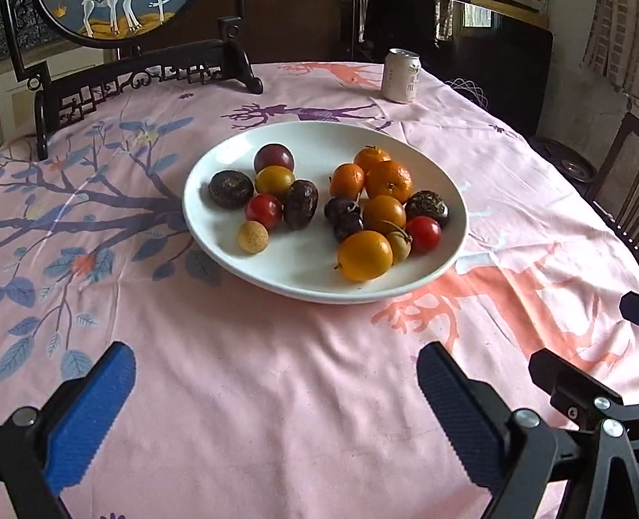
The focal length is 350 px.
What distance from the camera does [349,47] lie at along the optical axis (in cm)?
111.3

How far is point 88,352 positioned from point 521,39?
1.70 m

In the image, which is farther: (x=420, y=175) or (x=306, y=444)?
(x=420, y=175)

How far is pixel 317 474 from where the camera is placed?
0.17 m

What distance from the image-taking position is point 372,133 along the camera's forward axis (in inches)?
15.18

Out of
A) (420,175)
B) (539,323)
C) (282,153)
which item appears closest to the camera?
(539,323)

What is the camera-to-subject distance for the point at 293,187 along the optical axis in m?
0.28

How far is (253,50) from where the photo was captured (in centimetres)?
106.9

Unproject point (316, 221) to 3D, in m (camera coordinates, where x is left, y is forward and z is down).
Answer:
(0.002, 0.310, -0.033)

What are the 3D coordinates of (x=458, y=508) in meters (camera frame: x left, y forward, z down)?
(-0.086, 0.156, 0.144)

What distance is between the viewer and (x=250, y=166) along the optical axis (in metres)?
0.35

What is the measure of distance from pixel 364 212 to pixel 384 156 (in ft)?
0.28

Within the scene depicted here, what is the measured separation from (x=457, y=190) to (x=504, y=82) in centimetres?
131.7

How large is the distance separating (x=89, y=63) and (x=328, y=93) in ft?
3.26

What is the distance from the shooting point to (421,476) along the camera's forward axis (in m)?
0.17

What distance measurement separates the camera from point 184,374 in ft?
0.67

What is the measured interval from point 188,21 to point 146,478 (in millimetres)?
1292

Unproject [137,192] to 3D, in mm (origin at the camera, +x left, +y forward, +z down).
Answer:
(190, 331, -71)

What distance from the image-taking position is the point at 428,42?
3.634 ft

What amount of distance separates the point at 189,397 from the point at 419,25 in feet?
4.47

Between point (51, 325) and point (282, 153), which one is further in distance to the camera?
point (282, 153)

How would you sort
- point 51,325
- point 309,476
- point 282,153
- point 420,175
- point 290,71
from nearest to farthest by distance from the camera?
1. point 309,476
2. point 51,325
3. point 282,153
4. point 420,175
5. point 290,71
